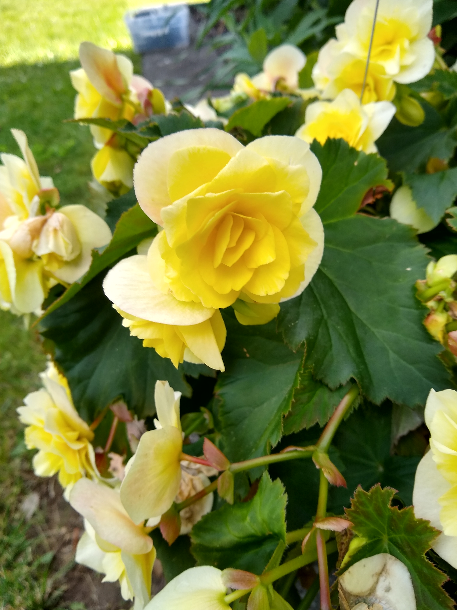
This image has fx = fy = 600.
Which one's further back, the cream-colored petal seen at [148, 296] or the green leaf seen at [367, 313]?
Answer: green leaf
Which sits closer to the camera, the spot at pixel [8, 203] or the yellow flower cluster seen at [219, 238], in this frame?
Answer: yellow flower cluster seen at [219, 238]
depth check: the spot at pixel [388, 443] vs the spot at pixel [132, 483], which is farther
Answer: spot at pixel [388, 443]
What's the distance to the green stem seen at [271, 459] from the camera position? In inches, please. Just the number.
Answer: 13.5
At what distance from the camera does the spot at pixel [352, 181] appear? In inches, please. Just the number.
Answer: 16.9
